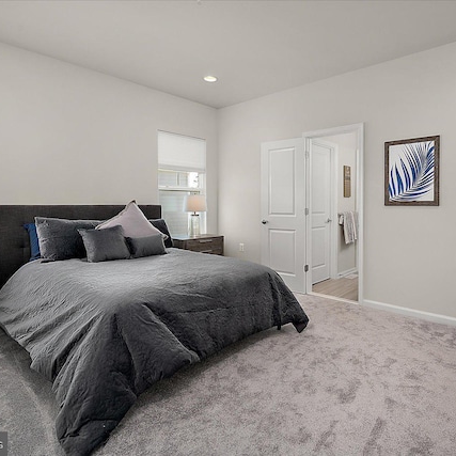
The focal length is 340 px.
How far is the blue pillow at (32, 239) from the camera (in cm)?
315.9
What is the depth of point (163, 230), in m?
3.988
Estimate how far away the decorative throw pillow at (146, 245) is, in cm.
329.3
